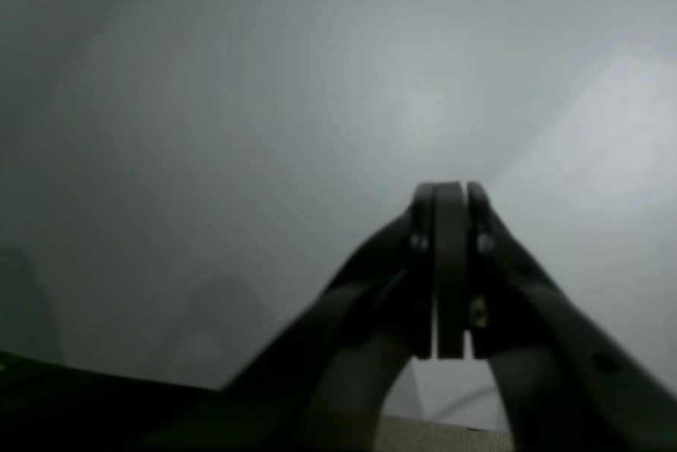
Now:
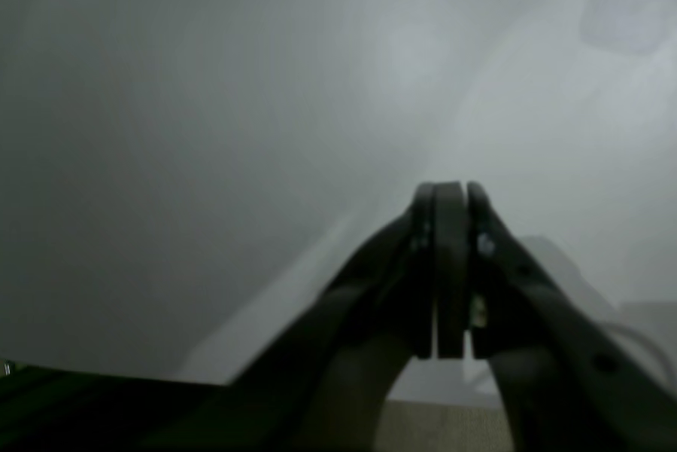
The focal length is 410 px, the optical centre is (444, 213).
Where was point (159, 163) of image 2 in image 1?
[202, 180]
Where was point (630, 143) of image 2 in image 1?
[615, 202]
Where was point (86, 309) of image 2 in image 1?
[99, 309]
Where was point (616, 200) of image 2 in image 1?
[602, 247]
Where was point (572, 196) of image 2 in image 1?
[566, 242]
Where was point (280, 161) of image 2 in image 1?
[316, 189]
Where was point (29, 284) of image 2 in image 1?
[45, 280]
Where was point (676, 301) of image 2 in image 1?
[647, 337]
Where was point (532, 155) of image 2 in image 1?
[535, 205]
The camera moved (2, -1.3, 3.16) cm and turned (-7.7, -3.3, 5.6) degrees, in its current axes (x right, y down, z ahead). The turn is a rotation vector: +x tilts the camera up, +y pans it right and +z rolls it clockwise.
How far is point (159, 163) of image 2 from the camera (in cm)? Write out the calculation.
In image 1: (202, 180)
Lens distortion: small
Without the rotation = (202, 180) rotated by (7.7, 3.3, -5.6) degrees = (225, 148)
Shift in x = 225 - 159 = 66 px
Pixels from centre = 225 - 444 = -219 px
Depth = (focal length * move right - pixels from centre * move ahead) / shift = (410 * 2 - (-219) * 3.16) / 66 = (820 - (-692.04)) / 66 = 1512.04 / 66 = 22.9 cm
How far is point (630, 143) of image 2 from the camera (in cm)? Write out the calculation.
In image 1: (615, 202)
Lens distortion: small
Without the rotation = (615, 202) rotated by (7.7, 3.3, -5.6) degrees = (642, 127)
Shift in y = 127 - 143 = -16 px
Pixels from centre = 127 - 213 = -86 px
Depth = (focal length * move down - pixels from centre * move ahead) / shift = (410 * (-1.3) - (-86) * 3.16) / (-16) = (-533 - (-271.76)) / (-16) = -261.24 / (-16) = 16.3 cm
